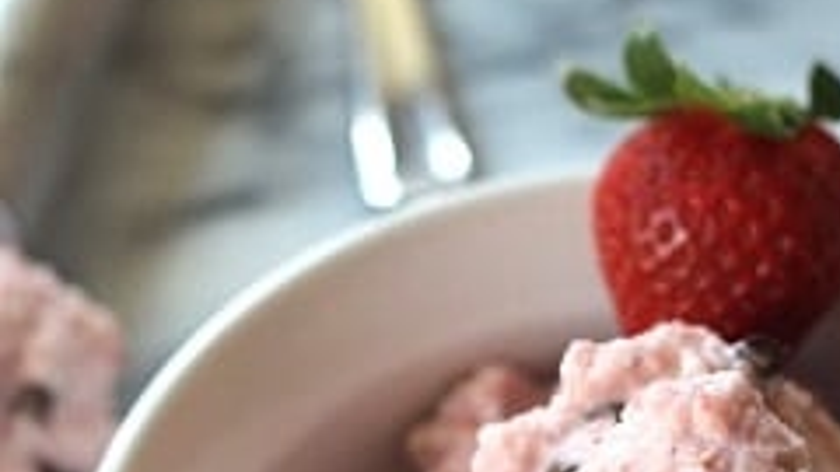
> How far is the whole strawberry from where the picture was taken? Round it. Tell me briefly.
Looking through the camera, the whole strawberry is about 39 centimetres away.
